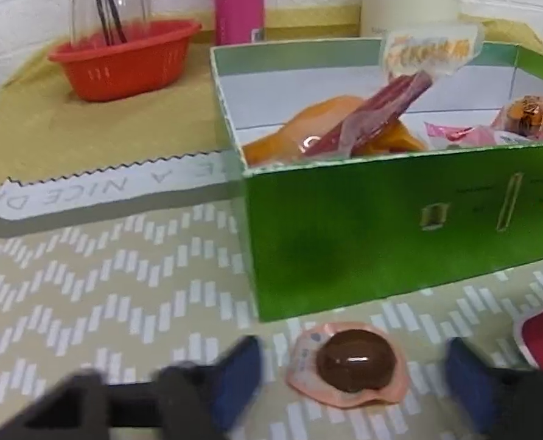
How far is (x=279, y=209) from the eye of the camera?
0.509 feet

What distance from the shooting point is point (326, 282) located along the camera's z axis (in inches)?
7.00

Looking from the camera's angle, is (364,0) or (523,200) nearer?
(523,200)

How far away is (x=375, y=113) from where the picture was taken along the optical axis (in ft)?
0.608

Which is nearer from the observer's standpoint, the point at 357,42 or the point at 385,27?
the point at 357,42

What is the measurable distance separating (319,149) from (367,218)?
0.037 m

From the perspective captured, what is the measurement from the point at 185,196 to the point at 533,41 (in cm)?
65.0

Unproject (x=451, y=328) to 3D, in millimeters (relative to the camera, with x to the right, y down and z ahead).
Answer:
(73, 45, 172)

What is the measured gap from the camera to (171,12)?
1.872 ft

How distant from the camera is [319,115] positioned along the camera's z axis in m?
0.211

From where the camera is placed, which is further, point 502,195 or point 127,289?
point 127,289

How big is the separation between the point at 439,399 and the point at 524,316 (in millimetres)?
49

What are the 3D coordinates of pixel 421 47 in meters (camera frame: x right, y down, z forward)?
(0.072, -0.088, 0.208)

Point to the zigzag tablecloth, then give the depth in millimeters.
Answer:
(42, 305), 199 millimeters

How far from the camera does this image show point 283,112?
1.151 ft

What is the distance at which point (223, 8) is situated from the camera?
0.504 metres

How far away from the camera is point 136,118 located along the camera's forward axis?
1.322 ft

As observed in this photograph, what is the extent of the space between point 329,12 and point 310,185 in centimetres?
52.5
